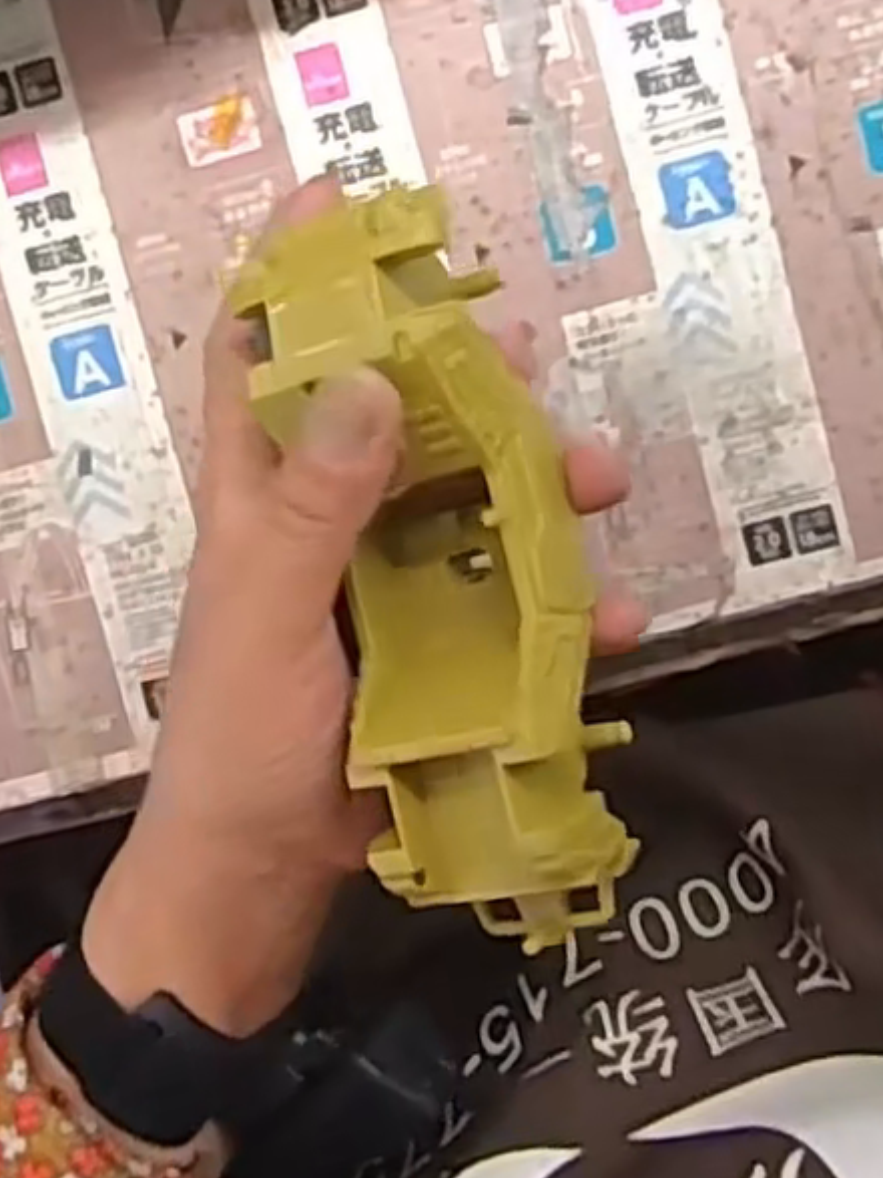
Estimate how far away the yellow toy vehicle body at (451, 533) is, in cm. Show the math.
Edge pixels: (344, 198), (534, 955)
Real size ≈ 18.1 cm
Size in pixels = √((534 - 344)² + (955 - 198)²) = 780 px
Focal length ≈ 1290 px
Depth = focal length × real size / size in pixels = 1290 × 18.1 / 780 = 29.9 cm
